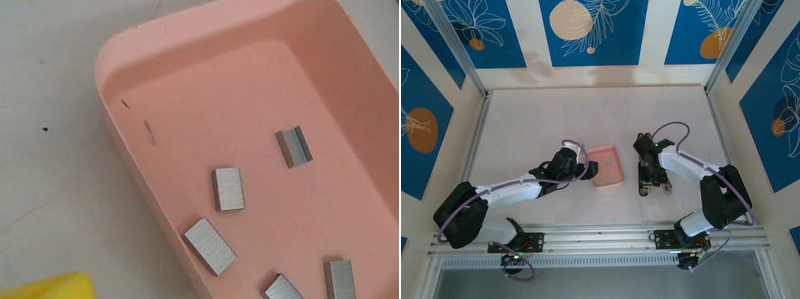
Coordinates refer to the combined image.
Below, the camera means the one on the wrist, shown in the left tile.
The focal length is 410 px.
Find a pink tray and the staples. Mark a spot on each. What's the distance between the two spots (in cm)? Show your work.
Pink tray: at (180, 27), depth: about 17.2 cm
Staples: at (215, 247), depth: about 17.9 cm
Gap across the image: about 9.6 cm
Depth gap = 17.9 - 17.2 = 0.7 cm
Distance = sqrt(gap across the image^2 + depth gap^2) = sqrt(9.6^2 + 0.7^2) = 9.6 cm
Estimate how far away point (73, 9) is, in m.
0.20
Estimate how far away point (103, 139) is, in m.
0.18
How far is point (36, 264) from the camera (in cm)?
15.5
